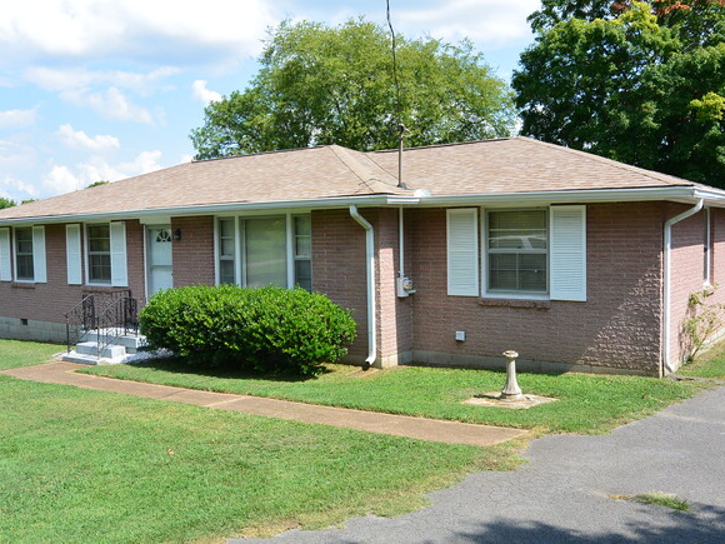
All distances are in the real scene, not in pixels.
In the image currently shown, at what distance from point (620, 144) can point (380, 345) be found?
15.0 meters

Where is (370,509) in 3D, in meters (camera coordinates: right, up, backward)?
(0.06, -1.81, -5.46)

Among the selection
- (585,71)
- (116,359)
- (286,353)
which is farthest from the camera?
(585,71)

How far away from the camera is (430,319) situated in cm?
1256

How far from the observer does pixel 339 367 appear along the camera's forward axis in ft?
40.2

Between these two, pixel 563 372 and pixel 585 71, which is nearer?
pixel 563 372

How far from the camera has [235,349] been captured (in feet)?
37.9

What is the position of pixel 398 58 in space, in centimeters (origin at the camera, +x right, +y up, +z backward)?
(193, 1158, -3885)

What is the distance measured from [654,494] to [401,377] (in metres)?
5.95

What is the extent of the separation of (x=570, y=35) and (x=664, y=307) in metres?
16.5

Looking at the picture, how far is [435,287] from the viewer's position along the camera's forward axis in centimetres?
1246

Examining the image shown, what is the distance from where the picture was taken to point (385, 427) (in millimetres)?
8133

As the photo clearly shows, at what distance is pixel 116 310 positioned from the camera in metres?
15.6

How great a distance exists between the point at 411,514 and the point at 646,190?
6.45 meters

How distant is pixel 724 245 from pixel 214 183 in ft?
36.7

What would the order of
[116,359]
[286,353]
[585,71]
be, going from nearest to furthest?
[286,353] → [116,359] → [585,71]

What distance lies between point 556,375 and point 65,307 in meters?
11.7

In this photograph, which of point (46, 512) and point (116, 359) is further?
point (116, 359)

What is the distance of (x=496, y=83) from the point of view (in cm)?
4117

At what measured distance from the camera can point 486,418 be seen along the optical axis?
8.29m

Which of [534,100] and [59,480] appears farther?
[534,100]

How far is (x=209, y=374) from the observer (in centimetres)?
1198

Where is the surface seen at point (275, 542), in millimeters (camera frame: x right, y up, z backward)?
(-593, -1843, -4894)
